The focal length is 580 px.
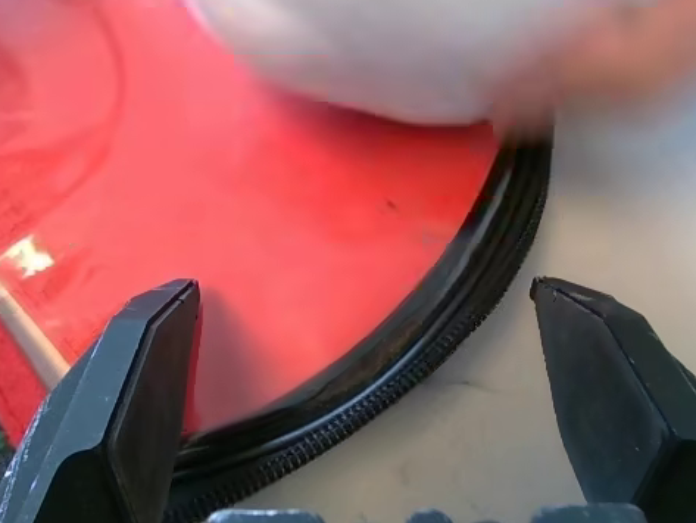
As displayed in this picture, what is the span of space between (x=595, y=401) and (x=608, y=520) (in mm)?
34

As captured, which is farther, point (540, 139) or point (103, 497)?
point (540, 139)

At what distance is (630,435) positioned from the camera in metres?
0.083

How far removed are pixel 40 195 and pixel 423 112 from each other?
9.7 cm

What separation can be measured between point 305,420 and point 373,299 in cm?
3.1

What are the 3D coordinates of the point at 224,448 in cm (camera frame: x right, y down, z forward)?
(-2.5, 3.8, 11.6)

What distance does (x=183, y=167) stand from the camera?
145 millimetres

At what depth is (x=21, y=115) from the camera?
15.0cm

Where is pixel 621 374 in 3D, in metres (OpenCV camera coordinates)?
(0.040, 0.017, 0.087)

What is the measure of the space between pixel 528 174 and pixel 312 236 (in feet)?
0.174

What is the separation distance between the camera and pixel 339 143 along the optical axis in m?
0.145

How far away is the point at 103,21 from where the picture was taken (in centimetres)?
15.9

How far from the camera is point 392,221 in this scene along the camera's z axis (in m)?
0.138

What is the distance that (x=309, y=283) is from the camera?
13.3 centimetres

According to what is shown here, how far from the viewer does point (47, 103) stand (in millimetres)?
152

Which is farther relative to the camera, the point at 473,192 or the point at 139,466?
the point at 473,192

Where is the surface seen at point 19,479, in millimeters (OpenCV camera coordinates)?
(-40, 27, 68)

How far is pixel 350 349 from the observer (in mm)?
125

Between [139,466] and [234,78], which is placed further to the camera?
[234,78]
